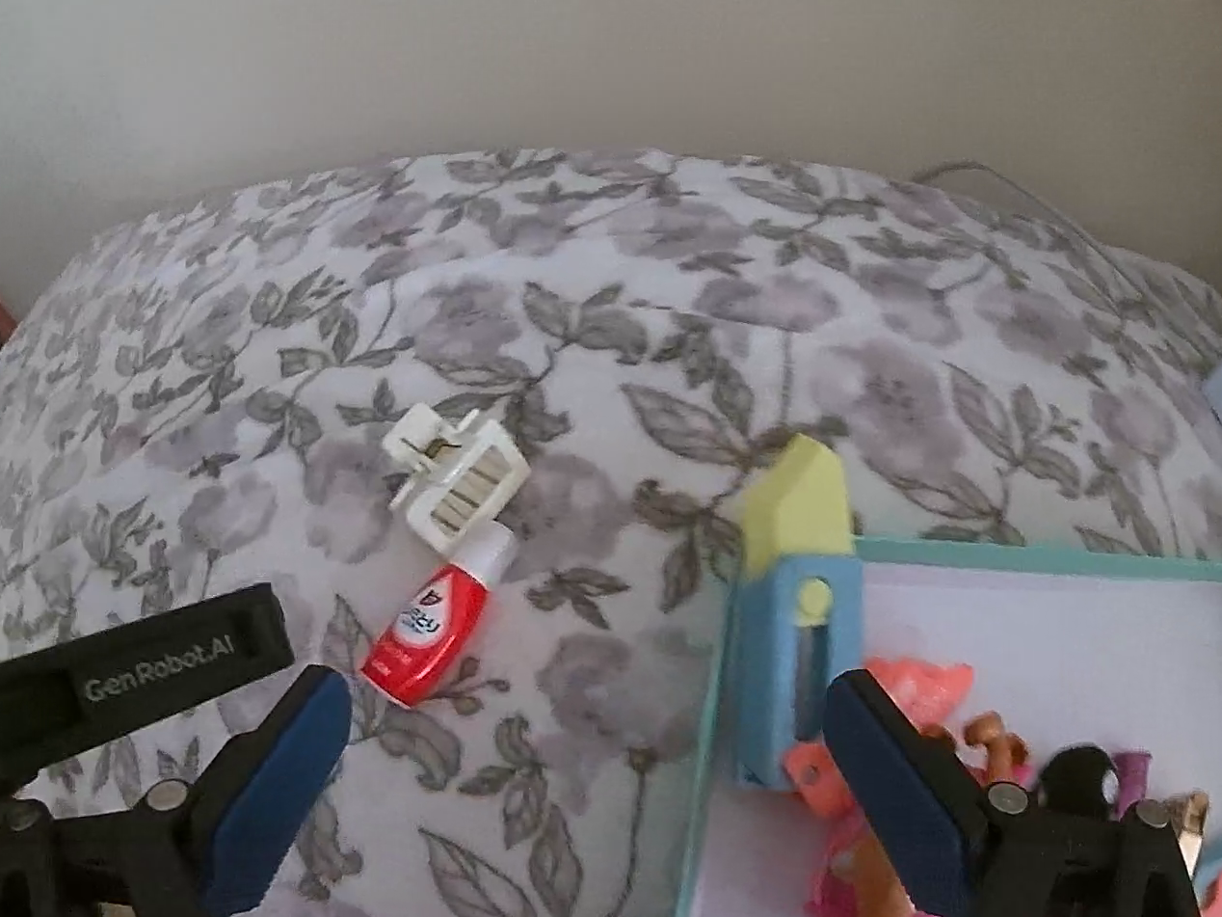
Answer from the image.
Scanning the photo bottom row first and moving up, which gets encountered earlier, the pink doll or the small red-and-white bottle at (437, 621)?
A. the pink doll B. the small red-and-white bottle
A. the pink doll
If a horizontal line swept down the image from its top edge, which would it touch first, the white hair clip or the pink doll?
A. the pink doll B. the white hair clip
B. the white hair clip
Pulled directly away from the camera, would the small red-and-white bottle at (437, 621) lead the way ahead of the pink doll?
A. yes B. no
A. yes
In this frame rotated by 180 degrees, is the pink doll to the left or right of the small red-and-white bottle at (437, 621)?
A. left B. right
A. left
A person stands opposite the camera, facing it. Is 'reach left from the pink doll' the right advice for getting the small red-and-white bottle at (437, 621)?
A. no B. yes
A. no
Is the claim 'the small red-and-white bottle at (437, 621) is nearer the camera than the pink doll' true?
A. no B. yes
A. no
